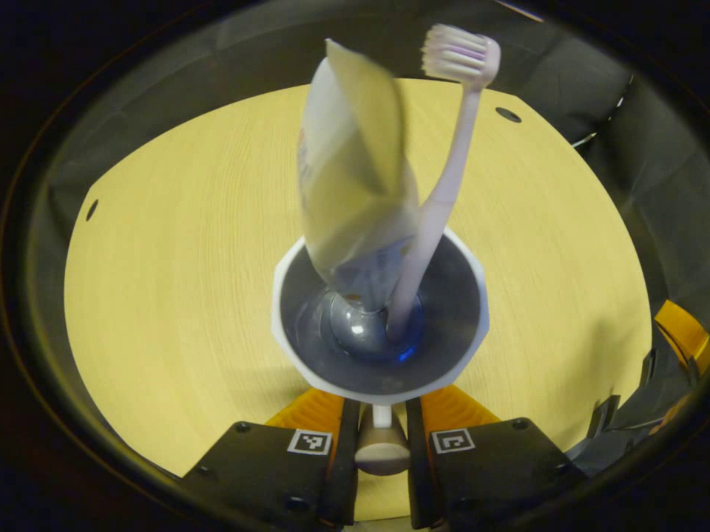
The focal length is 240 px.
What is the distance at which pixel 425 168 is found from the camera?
231 mm

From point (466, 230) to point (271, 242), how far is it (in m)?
0.184

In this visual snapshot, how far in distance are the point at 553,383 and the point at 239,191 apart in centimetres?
41.7

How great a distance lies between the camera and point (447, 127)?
26.0 centimetres

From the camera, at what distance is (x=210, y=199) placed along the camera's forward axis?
0.747ft

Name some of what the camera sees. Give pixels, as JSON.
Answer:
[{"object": "white cup", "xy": [381, 318]}]

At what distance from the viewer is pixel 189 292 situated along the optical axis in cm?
19.3

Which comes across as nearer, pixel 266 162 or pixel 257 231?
pixel 257 231

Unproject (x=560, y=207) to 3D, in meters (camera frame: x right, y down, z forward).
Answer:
(0.272, -0.093, 0.214)

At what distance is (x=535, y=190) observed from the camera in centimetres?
22.2

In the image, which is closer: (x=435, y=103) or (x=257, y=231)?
(x=257, y=231)

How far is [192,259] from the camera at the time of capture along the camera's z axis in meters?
0.204

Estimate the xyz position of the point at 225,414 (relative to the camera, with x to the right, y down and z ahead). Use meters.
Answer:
(-0.130, 0.159, 0.154)

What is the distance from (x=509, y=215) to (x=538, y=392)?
8.73 inches

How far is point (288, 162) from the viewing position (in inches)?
9.41

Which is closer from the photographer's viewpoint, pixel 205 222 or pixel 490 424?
pixel 490 424

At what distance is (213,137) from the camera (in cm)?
27.4

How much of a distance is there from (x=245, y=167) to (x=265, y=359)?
9.49 inches
